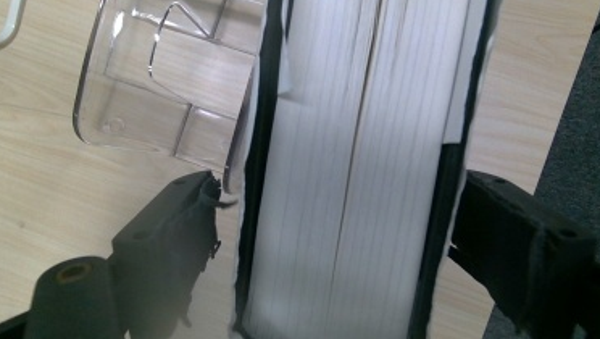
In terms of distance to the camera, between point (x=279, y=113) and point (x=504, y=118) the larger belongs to point (x=504, y=118).
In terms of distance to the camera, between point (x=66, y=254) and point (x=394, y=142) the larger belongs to point (x=66, y=254).
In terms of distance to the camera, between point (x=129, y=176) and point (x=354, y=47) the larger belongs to point (x=129, y=176).
